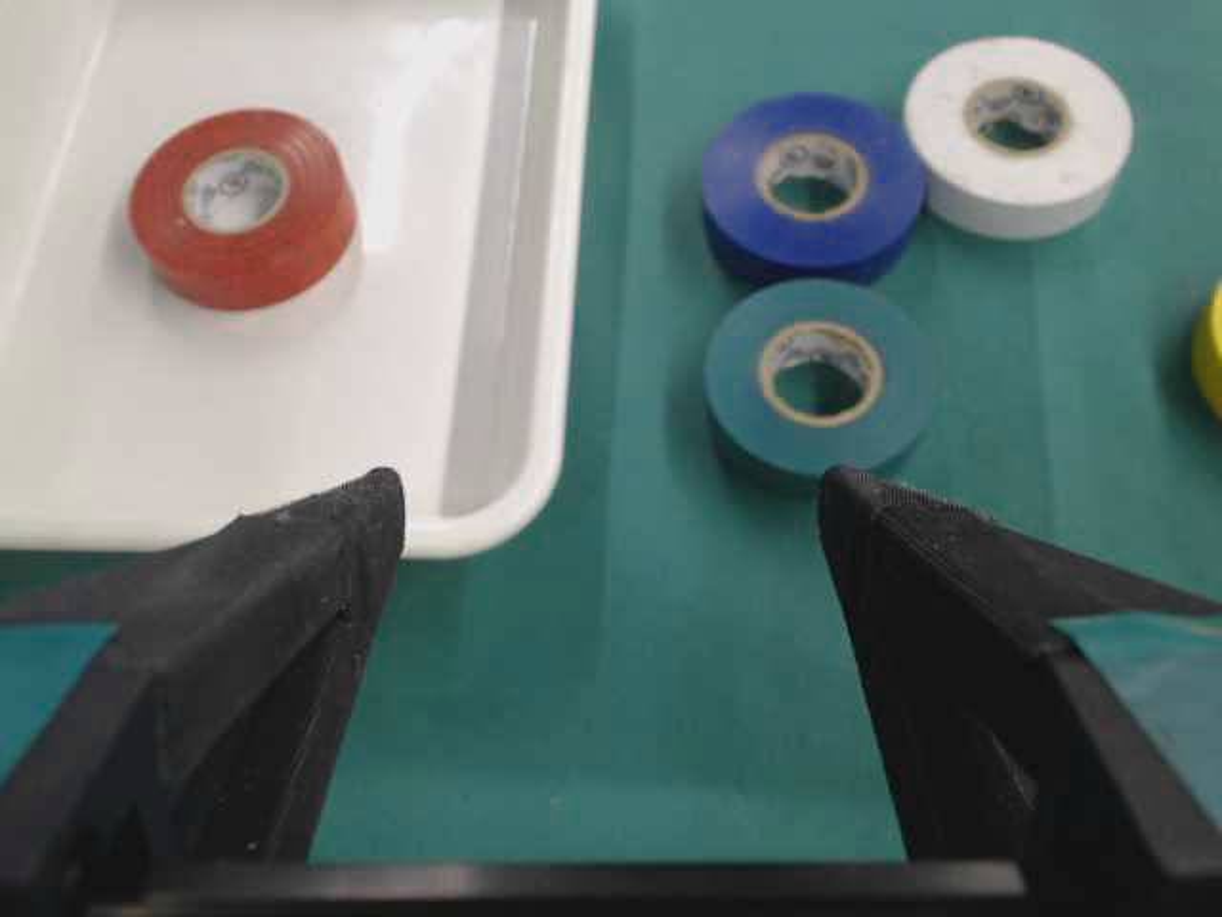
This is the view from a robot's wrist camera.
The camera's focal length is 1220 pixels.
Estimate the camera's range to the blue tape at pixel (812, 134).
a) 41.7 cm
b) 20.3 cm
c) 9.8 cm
a

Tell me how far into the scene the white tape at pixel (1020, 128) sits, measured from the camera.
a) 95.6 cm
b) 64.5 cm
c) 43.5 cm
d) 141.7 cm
c

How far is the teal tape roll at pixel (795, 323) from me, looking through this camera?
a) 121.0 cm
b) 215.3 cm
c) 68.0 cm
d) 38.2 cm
d

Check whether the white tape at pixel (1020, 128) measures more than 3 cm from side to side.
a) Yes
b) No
a

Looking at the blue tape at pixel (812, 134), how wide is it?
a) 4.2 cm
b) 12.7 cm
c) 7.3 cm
c

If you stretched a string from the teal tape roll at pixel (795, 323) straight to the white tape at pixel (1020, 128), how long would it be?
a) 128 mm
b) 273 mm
a

